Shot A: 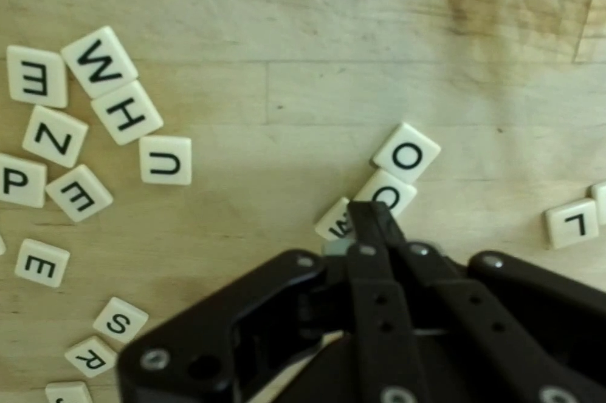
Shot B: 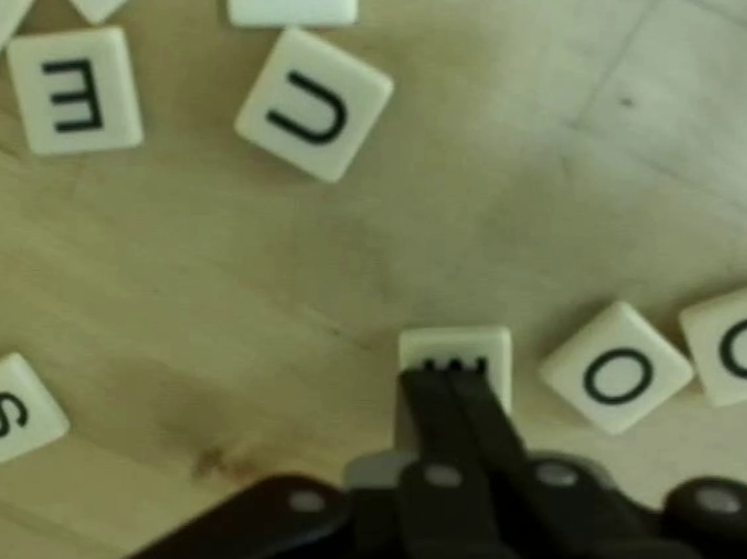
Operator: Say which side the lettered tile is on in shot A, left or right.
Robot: left
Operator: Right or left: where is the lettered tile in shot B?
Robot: right
